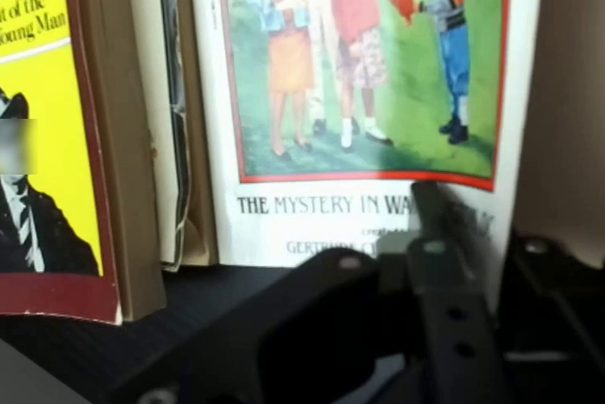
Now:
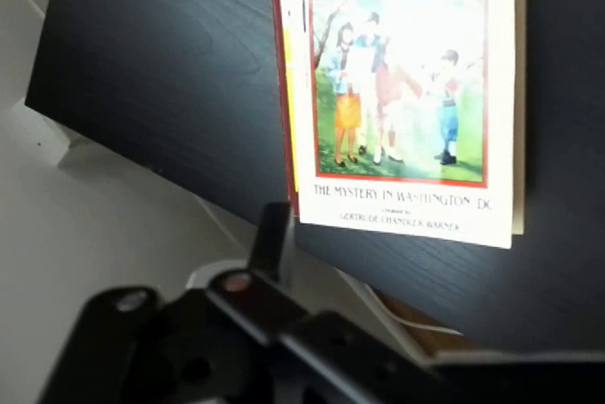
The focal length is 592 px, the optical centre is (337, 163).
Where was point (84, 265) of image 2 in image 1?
out of view
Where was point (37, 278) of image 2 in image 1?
out of view
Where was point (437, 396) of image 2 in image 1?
on the gripper
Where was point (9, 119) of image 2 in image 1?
out of view
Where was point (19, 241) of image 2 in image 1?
out of view
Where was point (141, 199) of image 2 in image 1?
out of view
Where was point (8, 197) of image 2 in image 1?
out of view
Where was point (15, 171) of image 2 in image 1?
out of view
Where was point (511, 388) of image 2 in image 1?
on the gripper
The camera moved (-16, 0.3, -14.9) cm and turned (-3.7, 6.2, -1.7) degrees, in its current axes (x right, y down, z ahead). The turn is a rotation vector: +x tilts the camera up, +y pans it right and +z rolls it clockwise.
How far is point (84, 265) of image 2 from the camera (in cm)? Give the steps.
Same point in image 1: out of view, so can't triangulate
Depth by eye ≈ 54.8 cm
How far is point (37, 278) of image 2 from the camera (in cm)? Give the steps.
Same point in image 1: out of view, so can't triangulate
Depth by eye ≈ 50.3 cm
